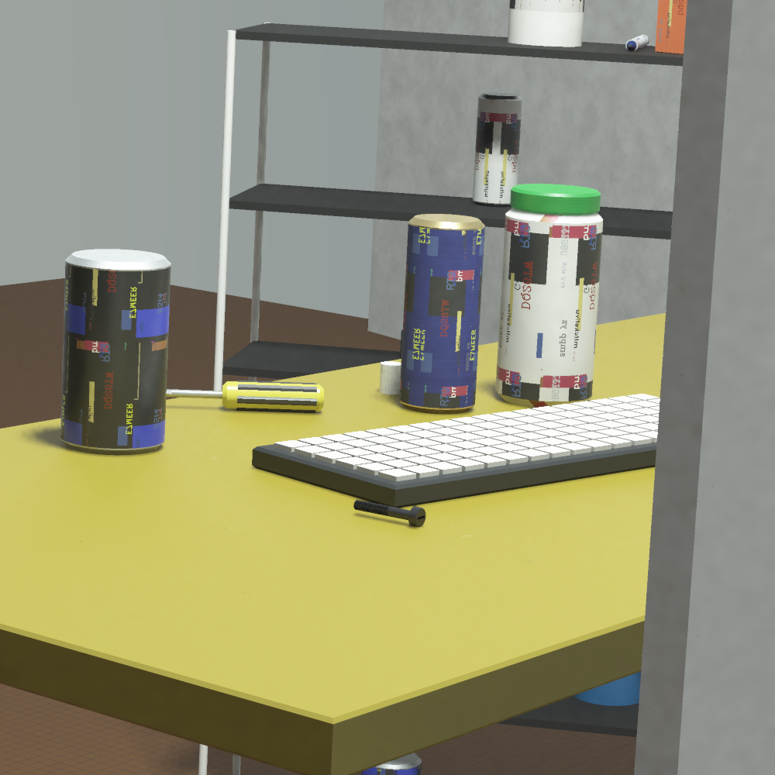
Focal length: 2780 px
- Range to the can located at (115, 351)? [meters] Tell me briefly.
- The can located at (115, 351) sits about 1.72 metres away.
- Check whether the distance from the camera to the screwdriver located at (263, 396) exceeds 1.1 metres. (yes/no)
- Yes.
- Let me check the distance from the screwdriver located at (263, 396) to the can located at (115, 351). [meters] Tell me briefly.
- It's about 0.19 metres.
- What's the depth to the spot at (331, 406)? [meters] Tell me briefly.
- Maybe 1.93 metres.
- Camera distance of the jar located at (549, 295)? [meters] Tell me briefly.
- Depth: 1.95 metres.
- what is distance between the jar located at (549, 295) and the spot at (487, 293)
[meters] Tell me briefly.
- About 5.01 metres apart.
